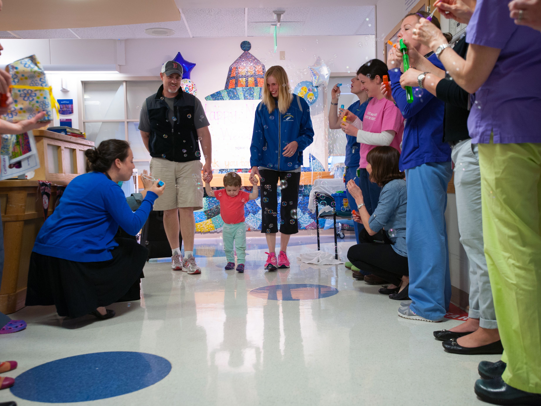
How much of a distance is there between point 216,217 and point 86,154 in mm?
4619

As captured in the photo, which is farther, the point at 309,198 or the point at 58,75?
the point at 58,75

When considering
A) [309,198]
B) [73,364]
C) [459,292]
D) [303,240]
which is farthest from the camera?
[303,240]

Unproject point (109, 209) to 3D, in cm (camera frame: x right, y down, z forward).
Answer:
(-83, 3, 224)

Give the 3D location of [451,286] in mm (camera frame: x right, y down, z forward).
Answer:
(1008, 463, 2402)

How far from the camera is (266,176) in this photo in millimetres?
3586

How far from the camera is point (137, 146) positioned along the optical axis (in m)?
7.45

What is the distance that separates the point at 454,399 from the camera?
129 centimetres

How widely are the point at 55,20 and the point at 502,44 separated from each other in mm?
4903

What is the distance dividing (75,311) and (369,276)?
1922 millimetres

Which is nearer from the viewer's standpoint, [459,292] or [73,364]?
[73,364]

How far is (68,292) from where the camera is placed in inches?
82.4

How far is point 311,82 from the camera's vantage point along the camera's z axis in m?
6.64

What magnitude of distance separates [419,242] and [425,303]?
0.30m

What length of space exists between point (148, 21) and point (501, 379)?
5.13 m

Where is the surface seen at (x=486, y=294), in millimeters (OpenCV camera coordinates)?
(799, 336, 1589)

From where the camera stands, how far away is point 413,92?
2.02 m

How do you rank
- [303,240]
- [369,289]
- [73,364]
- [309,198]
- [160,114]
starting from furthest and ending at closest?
[303,240] → [309,198] → [160,114] → [369,289] → [73,364]

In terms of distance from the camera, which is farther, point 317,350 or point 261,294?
point 261,294

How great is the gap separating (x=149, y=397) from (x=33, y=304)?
44.9 inches

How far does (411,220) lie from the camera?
211 cm

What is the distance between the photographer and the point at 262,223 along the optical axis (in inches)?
145

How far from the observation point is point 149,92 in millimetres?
7424
